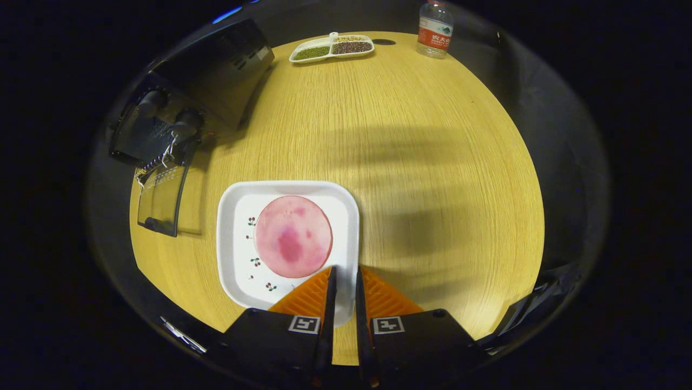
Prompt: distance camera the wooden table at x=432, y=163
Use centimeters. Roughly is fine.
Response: 14 cm

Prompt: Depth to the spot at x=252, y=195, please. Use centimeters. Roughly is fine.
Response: 16 cm

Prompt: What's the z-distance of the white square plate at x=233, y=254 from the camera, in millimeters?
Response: 143 mm

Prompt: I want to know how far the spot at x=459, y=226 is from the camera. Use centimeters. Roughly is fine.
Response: 12 cm

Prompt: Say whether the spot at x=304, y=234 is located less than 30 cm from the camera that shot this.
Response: yes

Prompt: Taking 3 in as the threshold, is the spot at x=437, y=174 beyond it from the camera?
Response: yes

